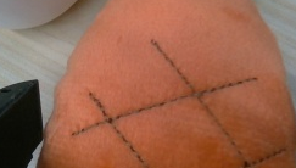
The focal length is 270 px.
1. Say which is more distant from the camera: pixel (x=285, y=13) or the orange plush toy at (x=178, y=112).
pixel (x=285, y=13)
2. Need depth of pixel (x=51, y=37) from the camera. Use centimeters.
about 12.4cm
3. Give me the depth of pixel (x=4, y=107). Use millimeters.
about 67mm
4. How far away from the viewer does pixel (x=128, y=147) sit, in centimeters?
about 6.4cm
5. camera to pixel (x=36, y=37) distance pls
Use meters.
about 0.124m
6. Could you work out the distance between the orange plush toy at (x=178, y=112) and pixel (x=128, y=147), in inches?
about 0.6in
